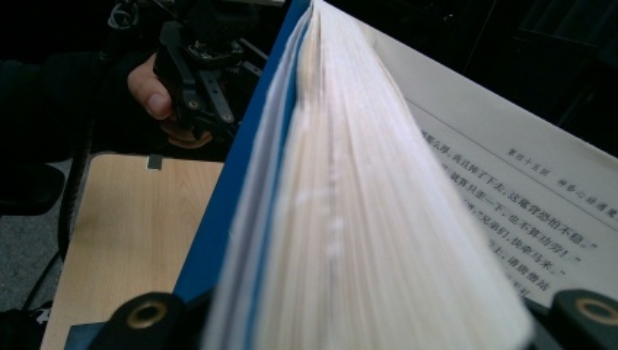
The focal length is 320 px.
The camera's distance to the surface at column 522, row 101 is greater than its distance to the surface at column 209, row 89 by 114.4 cm.
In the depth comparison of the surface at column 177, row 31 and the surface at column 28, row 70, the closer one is the surface at column 177, row 31.
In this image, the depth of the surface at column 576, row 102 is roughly 168.6 cm.
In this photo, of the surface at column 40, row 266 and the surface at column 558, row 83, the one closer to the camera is the surface at column 40, row 266.
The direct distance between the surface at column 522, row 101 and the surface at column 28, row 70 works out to 161.1 cm.
